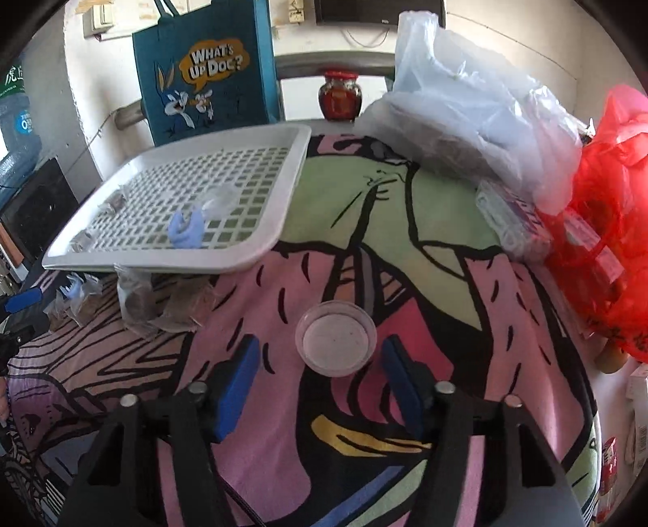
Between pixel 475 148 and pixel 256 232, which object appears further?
pixel 475 148

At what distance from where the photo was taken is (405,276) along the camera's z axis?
15.5cm

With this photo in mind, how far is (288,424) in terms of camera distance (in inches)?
4.02

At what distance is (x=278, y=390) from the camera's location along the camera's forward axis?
114 millimetres

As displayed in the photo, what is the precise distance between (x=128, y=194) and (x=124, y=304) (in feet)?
0.760

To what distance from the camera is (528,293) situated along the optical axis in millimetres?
135

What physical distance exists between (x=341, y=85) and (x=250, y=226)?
0.356 m

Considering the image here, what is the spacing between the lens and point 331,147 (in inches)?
11.75

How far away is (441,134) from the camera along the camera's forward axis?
0.216 meters

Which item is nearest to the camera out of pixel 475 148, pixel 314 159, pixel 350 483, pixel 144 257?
pixel 350 483

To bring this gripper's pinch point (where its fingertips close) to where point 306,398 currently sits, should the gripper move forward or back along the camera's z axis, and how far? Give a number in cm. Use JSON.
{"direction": "back", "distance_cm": 1.8}

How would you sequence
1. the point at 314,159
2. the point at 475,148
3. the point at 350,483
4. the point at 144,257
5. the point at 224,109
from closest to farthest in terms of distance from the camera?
the point at 350,483, the point at 144,257, the point at 475,148, the point at 314,159, the point at 224,109

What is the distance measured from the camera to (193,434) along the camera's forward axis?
0.172 ft

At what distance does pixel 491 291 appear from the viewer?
5.55 inches

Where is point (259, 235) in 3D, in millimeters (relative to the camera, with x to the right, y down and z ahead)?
(-35, -22, 138)

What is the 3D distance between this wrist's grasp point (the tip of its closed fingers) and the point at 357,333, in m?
0.019

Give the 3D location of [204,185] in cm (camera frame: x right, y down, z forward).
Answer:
(-12.6, -9.5, 23.6)

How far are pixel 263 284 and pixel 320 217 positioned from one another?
0.077m

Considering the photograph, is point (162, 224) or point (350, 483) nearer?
point (350, 483)

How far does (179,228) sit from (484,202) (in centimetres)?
26.3

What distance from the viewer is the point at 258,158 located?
0.270 metres

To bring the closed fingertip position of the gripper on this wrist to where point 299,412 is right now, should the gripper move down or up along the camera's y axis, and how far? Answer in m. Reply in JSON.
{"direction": "down", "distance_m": 0.030}

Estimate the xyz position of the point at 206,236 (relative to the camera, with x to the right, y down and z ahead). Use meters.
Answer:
(-0.089, -0.029, 0.178)

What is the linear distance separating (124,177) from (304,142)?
30.2 cm

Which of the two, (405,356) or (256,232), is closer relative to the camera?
(405,356)

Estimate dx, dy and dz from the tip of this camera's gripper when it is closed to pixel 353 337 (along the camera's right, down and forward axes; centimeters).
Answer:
(1.7, -0.2, 0.0)

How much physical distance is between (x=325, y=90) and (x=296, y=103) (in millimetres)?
134
